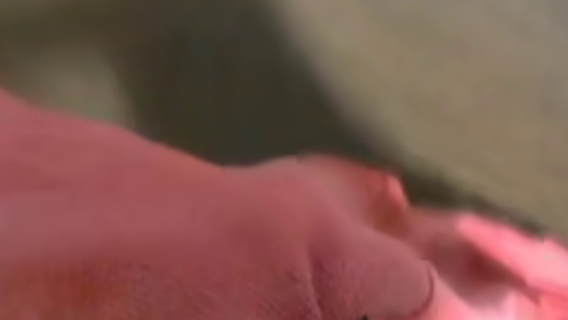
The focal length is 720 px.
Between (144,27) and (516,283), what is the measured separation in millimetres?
243

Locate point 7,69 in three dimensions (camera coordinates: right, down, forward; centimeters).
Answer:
(-11.3, -3.8, 29.5)

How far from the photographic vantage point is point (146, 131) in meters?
0.319

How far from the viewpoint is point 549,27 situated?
1.439 feet

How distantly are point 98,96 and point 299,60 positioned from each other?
0.334 ft

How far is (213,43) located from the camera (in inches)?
13.26

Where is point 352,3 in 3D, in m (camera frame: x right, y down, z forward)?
(0.036, -0.084, 0.375)

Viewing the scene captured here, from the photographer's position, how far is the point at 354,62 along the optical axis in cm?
37.1

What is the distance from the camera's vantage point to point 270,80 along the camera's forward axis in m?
0.349

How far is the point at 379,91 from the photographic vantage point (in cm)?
37.7

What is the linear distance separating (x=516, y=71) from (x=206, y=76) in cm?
19.6

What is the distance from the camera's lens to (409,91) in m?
0.386

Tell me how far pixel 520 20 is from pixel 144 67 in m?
0.237

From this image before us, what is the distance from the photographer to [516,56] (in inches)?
16.66
